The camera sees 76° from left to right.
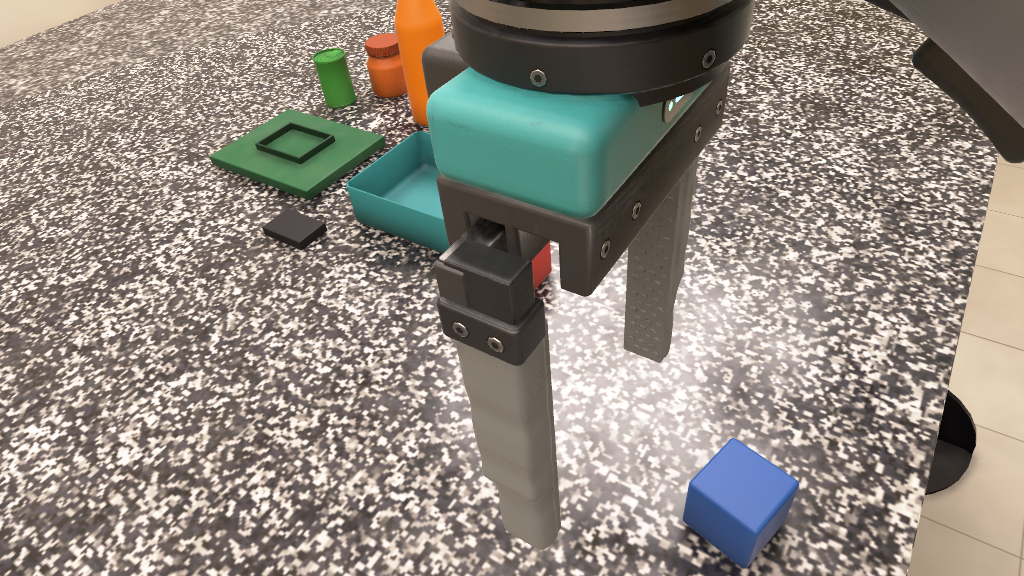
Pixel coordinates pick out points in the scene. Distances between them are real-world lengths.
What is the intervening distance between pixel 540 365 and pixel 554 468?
5.1 centimetres

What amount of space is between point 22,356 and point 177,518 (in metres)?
0.28

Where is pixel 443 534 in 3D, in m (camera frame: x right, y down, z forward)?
(-0.048, 0.172, 0.459)

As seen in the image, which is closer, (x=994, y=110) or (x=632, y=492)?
(x=994, y=110)

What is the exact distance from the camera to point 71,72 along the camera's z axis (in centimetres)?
113.3

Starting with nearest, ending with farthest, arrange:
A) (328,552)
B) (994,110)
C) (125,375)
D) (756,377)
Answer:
(994,110)
(328,552)
(756,377)
(125,375)

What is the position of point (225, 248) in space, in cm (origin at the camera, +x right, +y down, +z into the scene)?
(-31.6, -4.3, 72.5)

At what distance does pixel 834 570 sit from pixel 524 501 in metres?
0.32

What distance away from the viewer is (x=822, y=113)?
2.729 feet

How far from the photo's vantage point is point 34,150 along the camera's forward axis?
932 mm

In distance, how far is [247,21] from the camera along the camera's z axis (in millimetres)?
1248

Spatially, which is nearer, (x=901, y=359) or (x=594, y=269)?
(x=594, y=269)

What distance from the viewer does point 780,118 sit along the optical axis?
831 mm

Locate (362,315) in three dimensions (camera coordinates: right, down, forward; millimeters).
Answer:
(-143, 26, 628)

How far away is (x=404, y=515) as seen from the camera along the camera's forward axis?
47.2cm

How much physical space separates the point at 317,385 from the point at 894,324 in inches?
19.68

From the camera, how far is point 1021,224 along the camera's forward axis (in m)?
2.01

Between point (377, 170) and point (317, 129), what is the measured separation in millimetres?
187

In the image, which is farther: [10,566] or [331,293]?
[331,293]

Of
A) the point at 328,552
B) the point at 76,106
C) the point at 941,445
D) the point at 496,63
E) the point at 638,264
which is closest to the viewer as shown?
the point at 496,63

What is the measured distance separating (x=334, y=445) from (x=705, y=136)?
428 mm

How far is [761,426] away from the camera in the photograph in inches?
19.78

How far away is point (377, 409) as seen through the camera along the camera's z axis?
0.54 m
